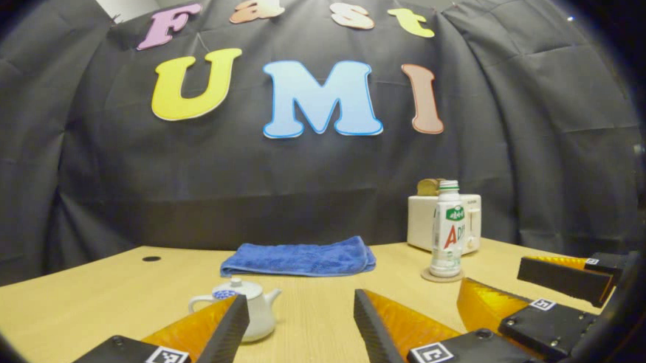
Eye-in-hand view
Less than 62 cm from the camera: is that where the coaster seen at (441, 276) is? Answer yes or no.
yes
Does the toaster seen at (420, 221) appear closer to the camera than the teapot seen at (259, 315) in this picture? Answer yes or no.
no
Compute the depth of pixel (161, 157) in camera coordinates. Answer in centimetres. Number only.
64.8
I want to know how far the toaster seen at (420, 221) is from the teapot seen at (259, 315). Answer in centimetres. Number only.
53.5
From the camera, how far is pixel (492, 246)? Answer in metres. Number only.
0.542
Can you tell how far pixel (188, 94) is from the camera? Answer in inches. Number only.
26.9
